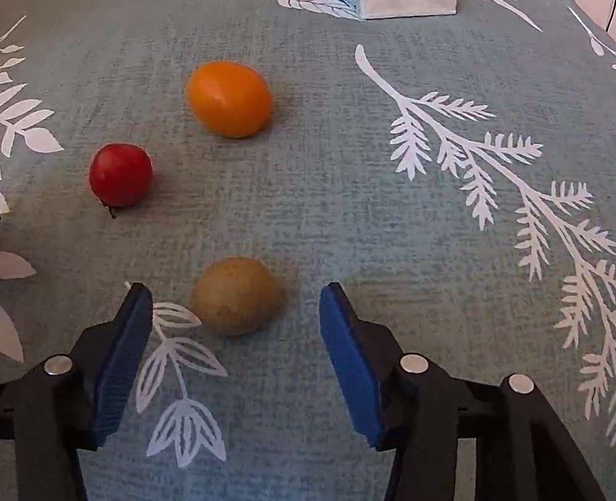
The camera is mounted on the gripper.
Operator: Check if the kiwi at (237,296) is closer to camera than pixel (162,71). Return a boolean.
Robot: true
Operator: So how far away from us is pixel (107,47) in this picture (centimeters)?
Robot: About 22.5 centimeters.
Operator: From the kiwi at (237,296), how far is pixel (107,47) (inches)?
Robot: 9.2 inches or so.
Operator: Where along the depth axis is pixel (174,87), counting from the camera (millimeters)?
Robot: Estimated at 201 millimeters.
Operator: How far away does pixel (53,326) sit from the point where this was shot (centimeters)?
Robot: Around 12.7 centimeters.
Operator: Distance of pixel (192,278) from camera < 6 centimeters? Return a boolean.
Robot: false
